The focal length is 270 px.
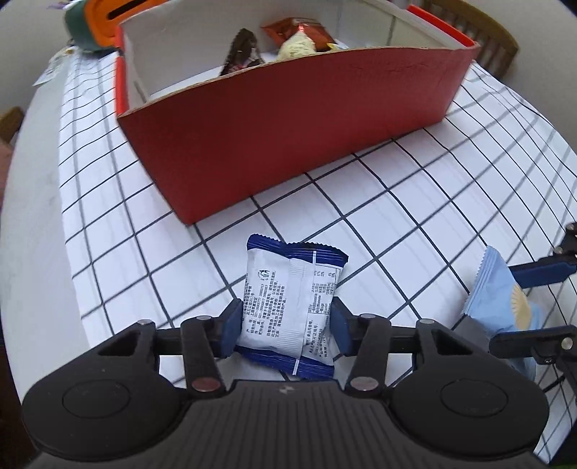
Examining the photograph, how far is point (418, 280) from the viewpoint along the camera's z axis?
17.2 cm

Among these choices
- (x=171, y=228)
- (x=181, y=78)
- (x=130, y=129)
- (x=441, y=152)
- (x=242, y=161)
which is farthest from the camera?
(x=181, y=78)

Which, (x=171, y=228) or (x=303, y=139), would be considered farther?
(x=171, y=228)

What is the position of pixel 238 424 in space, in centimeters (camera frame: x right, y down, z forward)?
(-1.0, 3.9, 4.7)

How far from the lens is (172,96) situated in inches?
3.73

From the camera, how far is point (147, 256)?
0.18 metres

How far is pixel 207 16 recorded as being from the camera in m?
0.21

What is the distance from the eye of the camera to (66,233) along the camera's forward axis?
189mm

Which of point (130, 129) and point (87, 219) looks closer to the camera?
point (130, 129)

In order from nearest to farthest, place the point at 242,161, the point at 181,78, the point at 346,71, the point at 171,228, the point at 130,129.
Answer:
the point at 130,129 < the point at 346,71 < the point at 242,161 < the point at 171,228 < the point at 181,78

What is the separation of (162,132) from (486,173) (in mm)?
280

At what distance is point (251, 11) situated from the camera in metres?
0.23

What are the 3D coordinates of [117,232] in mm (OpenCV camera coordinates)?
(-137, -7, 189)

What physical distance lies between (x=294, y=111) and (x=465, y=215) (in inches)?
6.49

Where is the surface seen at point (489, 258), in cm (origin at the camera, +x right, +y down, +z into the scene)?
(12.6, 1.1, 13.2)

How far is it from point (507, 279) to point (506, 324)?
0.097ft

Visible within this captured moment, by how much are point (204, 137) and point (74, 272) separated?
6.52 inches

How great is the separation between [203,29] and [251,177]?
20.9cm

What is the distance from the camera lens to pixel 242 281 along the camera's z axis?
0.17 meters

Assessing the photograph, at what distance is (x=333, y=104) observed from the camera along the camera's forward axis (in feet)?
0.47

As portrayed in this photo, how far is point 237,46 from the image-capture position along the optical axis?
160 mm

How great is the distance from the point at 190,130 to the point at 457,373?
14.2 centimetres

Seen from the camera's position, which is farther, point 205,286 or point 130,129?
point 205,286
